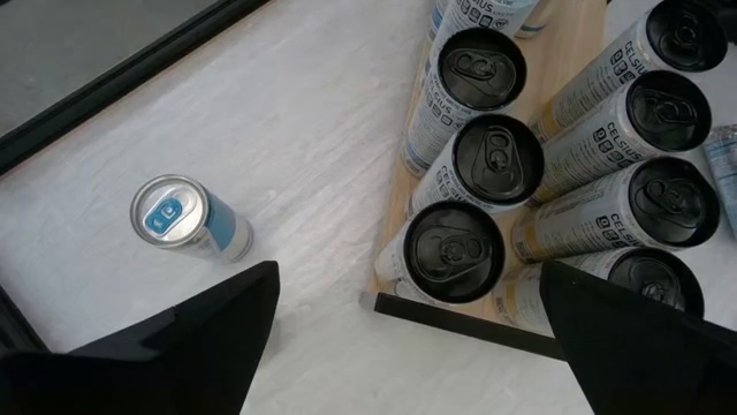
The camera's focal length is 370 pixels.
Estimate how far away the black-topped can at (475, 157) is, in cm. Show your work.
Real size: about 5.0 cm
Opposite edges: (475, 119), (475, 204)
Size in pixels = 204 - 119 = 85 px
Depth = focal length * real size / size in pixels = 370 * 5.0 / 85 = 21.8 cm
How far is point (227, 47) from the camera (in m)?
0.431
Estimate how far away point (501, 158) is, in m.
0.210
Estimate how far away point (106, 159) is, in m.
0.392
